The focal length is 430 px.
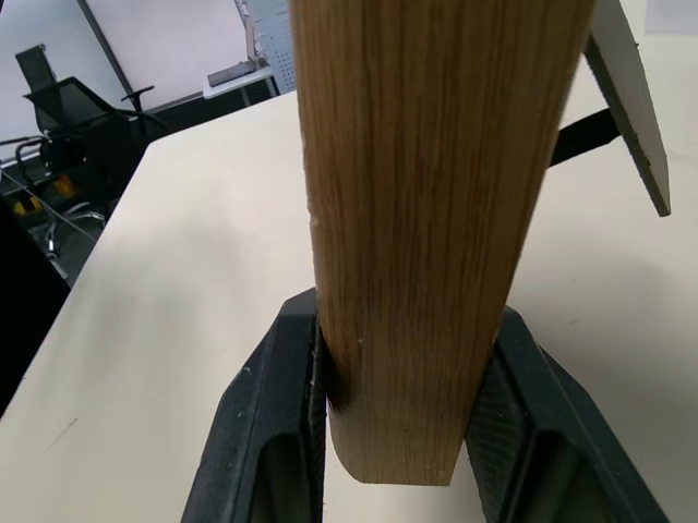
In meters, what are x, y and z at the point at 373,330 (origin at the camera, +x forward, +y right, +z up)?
(0.064, 0.004, -0.010)

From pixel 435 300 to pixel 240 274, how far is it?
0.688 ft

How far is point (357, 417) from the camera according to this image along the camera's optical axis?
7.9 cm

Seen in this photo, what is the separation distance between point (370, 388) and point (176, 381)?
0.152 m

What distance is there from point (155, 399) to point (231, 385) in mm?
151

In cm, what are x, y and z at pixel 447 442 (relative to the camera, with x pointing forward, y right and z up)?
(8.1, 1.9, -3.5)

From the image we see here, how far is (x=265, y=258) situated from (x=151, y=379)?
9.4 centimetres

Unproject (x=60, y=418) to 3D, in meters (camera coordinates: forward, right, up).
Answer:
(0.197, -0.134, -0.074)

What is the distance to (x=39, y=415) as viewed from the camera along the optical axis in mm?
204

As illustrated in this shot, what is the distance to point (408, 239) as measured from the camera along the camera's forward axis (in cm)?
5.6

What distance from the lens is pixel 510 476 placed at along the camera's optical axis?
0.200 feet

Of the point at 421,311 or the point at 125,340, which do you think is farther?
the point at 125,340

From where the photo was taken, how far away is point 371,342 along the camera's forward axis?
6.6 centimetres

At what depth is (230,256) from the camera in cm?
27.7

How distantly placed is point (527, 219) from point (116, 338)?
24.5 centimetres

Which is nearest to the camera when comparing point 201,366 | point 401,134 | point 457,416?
point 401,134

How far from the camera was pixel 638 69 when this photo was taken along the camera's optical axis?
8.9cm

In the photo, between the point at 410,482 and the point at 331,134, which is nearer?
the point at 331,134

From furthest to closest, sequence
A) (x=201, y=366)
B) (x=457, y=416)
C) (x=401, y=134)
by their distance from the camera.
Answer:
(x=201, y=366) → (x=457, y=416) → (x=401, y=134)

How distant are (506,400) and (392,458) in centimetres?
3.8

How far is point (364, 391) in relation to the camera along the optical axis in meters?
0.074

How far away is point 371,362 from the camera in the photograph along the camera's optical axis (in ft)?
0.224
